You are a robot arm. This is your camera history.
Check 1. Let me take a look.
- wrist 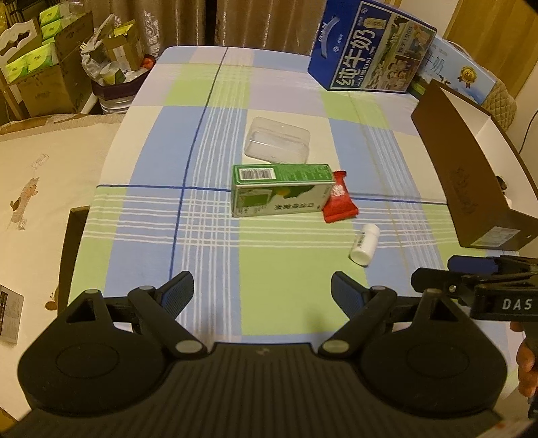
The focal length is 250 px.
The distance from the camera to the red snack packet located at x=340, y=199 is 308 millimeters.
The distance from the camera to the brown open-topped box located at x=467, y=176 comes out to 313 millimeters.
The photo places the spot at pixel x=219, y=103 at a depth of 401 millimeters.
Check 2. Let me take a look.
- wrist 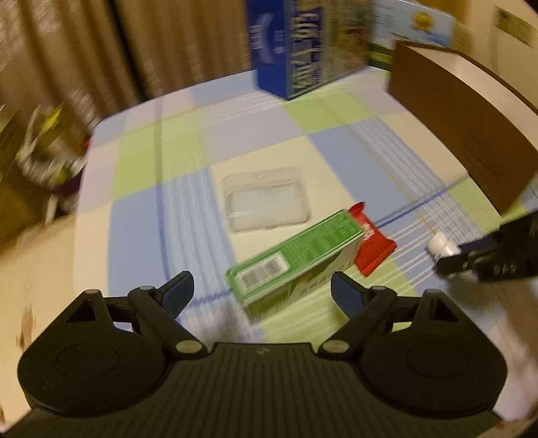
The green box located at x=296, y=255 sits 187 millimeters from the camera.
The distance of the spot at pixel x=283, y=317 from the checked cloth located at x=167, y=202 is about 193 millimeters.
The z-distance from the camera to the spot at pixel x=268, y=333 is 201 millimeters.
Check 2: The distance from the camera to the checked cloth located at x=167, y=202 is 296 millimeters.
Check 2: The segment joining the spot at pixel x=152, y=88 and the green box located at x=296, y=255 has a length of 1375 millimeters.
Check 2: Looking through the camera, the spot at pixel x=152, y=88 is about 1167 millimeters away.
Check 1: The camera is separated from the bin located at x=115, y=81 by 763 millimeters.
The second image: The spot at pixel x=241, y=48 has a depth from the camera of 1212 millimeters.
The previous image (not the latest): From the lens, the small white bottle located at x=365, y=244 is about 269 millimeters away.
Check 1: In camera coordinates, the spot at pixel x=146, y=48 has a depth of 1234 millimeters.
